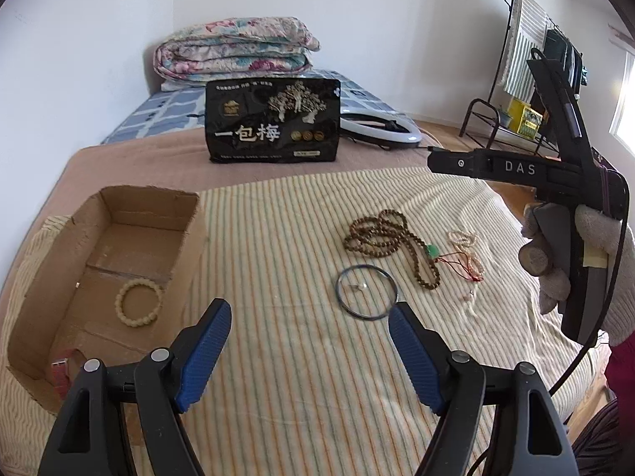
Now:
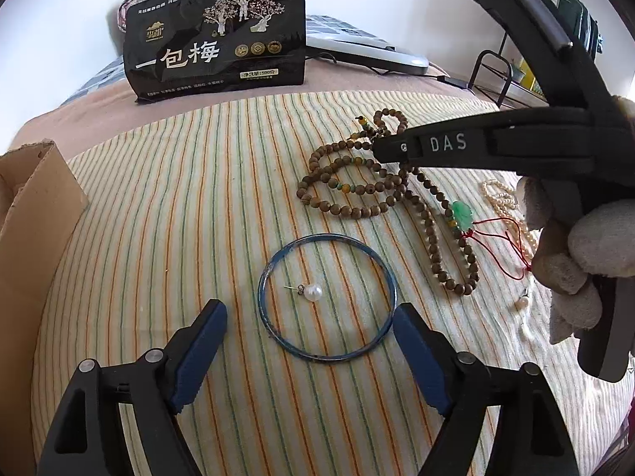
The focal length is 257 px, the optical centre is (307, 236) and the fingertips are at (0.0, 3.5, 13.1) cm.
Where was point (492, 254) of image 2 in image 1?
[450, 271]
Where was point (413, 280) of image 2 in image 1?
[406, 284]
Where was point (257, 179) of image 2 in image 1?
[324, 233]
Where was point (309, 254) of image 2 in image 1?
[358, 274]
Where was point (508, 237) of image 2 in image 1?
[461, 262]
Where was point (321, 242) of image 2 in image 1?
[363, 268]
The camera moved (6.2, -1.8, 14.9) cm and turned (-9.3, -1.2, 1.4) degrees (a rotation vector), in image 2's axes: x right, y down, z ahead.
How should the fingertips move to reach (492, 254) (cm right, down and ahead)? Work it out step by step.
Match in image 1: (450, 271)
Lens distortion: too large to triangulate
Depth by eye: about 14.7 cm
Right of the camera: about 13.1 cm
Down from the camera: about 1.3 cm
Offset = (right, down, depth) - fingertips = (13.1, 1.3, 14.7) - (0.0, 3.5, 13.1) = (13.1, -2.2, 1.6) cm
Is that point where the fingertips would close? no
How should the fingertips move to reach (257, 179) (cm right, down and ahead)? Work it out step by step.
Match in image 1: (324, 233)
Lens distortion: small
Without the rotation = (324, 233) rotated by (9.3, 1.2, -1.4) degrees = (329, 190)
Parallax in x = 329 - 257 = 72 px
Pixels from centre = 329 - 307 = 22 px
Depth = (focal length * move right - pixels from centre * move ahead) / parallax = (257 * 6.2 - 22 * 14.9) / 72 = (1593.4 - 327.8) / 72 = 1265.6 / 72 = 17.6 cm
Right of the camera: about -3.5 cm
Down from the camera: about -4.0 cm
Offset = (right, down, depth) - fingertips = (-3.5, -4.0, 17.6) - (0.0, 3.5, 13.1) = (-3.5, -7.5, 4.5) cm
Is that point where the fingertips would close? no
